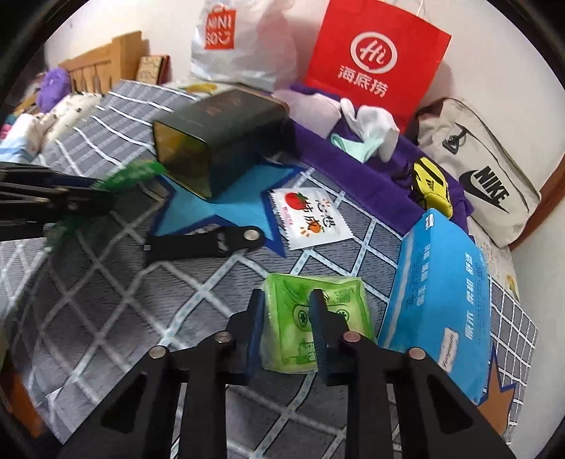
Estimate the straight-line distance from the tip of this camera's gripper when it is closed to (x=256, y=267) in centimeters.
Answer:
3.9

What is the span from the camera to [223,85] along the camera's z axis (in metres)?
0.349

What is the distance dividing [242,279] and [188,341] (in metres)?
0.057

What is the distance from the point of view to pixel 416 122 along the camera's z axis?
33.8cm

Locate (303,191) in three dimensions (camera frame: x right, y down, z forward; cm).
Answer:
(1.6, -4.7, 20.5)

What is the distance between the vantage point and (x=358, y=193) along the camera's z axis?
0.716ft

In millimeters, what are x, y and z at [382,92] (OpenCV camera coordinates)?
(174, -269, 299)

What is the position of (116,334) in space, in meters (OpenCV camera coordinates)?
(-0.112, 0.062, 0.100)

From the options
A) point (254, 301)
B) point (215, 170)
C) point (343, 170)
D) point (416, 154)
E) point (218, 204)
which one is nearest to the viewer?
point (254, 301)

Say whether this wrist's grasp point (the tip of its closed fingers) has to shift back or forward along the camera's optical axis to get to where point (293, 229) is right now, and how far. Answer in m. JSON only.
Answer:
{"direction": "forward", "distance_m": 0.047}

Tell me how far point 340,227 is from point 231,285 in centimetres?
11.0

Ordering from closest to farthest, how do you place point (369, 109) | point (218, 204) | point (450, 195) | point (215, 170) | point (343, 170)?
point (215, 170), point (218, 204), point (343, 170), point (369, 109), point (450, 195)

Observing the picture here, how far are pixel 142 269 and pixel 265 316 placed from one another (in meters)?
0.094

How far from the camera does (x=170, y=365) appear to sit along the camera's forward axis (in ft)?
0.198

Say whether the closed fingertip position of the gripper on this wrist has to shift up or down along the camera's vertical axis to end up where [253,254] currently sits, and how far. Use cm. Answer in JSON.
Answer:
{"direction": "up", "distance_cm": 2.6}

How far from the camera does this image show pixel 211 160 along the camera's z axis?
14.3 cm

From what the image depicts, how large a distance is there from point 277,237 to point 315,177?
0.093m

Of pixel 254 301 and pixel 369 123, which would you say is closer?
pixel 254 301

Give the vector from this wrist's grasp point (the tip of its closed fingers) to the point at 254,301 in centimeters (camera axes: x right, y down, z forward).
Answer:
(-1.8, -0.6, -2.3)

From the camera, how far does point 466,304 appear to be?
107 mm

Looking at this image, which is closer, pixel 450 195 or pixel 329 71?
pixel 450 195

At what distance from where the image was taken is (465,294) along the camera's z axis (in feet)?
0.369

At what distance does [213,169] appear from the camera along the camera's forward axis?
151 mm

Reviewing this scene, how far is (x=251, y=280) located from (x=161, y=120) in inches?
5.94

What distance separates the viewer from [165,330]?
4.39 inches

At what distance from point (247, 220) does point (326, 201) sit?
0.264 feet

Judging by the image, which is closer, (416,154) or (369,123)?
(369,123)
